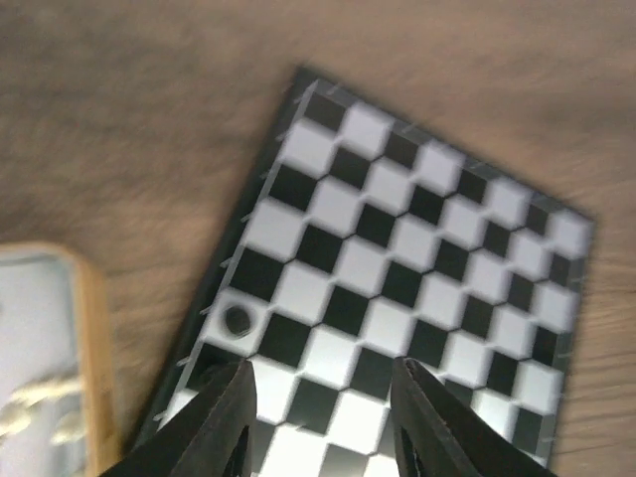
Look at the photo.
[request] How much distance separates the camera from pixel (37, 309)? Measure in mm.
[reply] 224mm
[request] what is distance between pixel (161, 367) and pixel (37, 309)
Measure in mm.
[reply] 79mm
[request] which is deeper pixel (221, 270) or pixel (599, 447)
[reply] pixel (599, 447)
